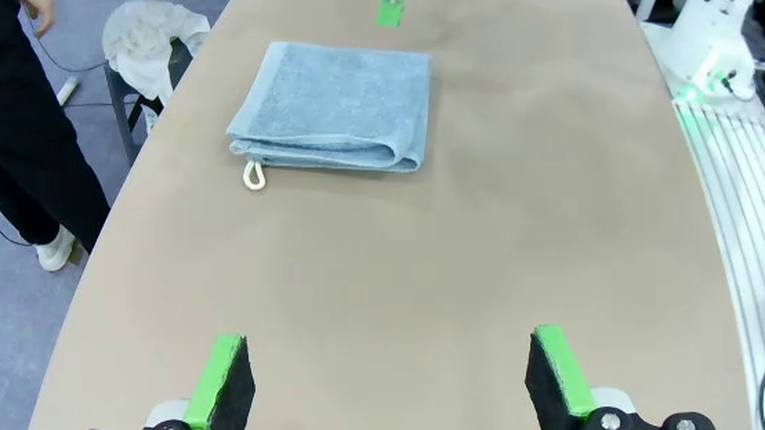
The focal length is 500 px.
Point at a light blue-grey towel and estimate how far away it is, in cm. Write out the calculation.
Location: (322, 107)
Edge pixels: (244, 101), (427, 115)
Size in pixels = sqrt((427 - 244)**2 + (115 - 101)**2) = 184 px
Actual size ~ 19.8 cm
Distance = focal length * actual size / size in pixels = 500 * 19.8 / 184 = 53.8 cm
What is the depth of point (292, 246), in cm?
41.8
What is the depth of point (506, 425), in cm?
33.4
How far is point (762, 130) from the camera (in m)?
0.753
